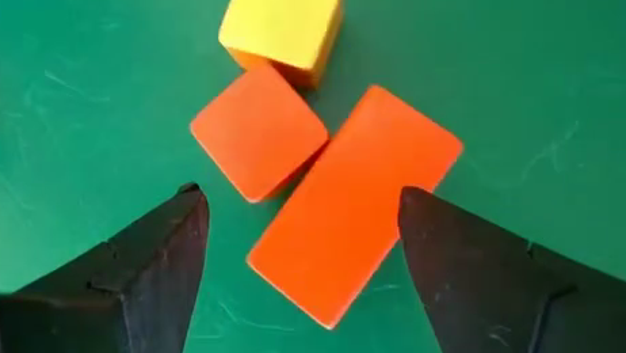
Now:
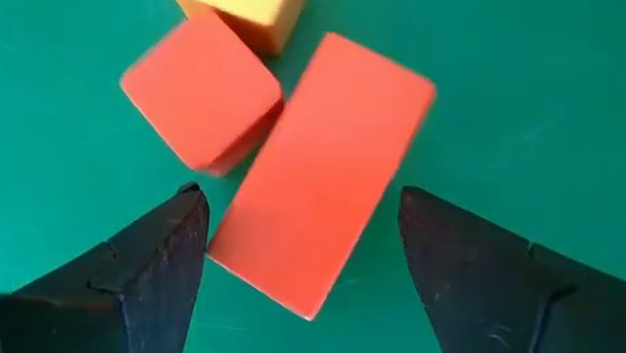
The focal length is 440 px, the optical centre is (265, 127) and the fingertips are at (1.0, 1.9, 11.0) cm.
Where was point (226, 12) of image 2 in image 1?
[275, 61]
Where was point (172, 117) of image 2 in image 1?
[233, 157]
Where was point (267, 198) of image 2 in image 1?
[303, 218]
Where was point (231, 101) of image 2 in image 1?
[281, 140]
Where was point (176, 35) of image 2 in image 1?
[237, 87]
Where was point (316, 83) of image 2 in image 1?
[358, 130]
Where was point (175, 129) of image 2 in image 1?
[236, 168]
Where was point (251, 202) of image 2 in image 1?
[288, 221]
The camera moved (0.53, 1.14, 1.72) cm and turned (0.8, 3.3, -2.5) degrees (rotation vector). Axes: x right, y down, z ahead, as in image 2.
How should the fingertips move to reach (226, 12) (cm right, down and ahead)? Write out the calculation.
Match in image 1: (275, 61)
Lens distortion: small
Corrected for the turn = (275, 61) rotated by (-0.8, -3.3, 2.5) degrees = (252, 67)
Disparity in y = 67 − 12 = 55 px
Pixels from centre = 67 − 127 = -60 px
Depth = (focal length × move down − pixels from centre × move ahead) / disparity = (440 × 1.14 − (-60) × 1.72) / 55 = (501.6 − (-103.2)) / 55 = 604.8 / 55 = 11.0 cm
Right of the camera = (x − centre x) × depth / focal length = (226 − 265) × 11.0 / 440 = -1.0 cm
Down from the camera = (y − centre y) × depth / focal length = (12 − 127) × 11.0 / 440 = -2.9 cm
From the fingertips = (right, down, depth) − fingertips = (-1.0, -2.9, 11.0) − (1.0, 1.9, 11.0) = (-2.0, -4.8, 0.0) cm
Would closing now pinch that exact spot? no
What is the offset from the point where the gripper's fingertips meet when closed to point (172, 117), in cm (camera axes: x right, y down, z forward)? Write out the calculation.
Match in image 1: (233, 157)
Lens distortion: small
Corrected for the turn = (233, 157) rotated by (-0.8, -3.3, 2.5) degrees = (206, 161)
Disparity in y = 161 − 117 = 44 px
Pixels from centre = 161 − 127 = 34 px
Depth = (focal length × move down − pixels from centre × move ahead) / disparity = (440 × 1.14 − 34 × 1.72) / 44 = (501.6 − 58.48) / 44 = 443.12 / 44 = 10.1 cm
Right of the camera = (x − centre x) × depth / focal length = (172 − 265) × 10.1 / 440 = -2.1 cm
Down from the camera = (y − centre y) × depth / focal length = (117 − 127) × 10.1 / 440 = -0.2 cm
From the fingertips = (right, down, depth) − fingertips = (-2.1, -0.2, 10.1) − (1.0, 1.9, 11.0) = (-3.1, -2.1, -0.9) cm
Would closing now pinch that exact spot? no
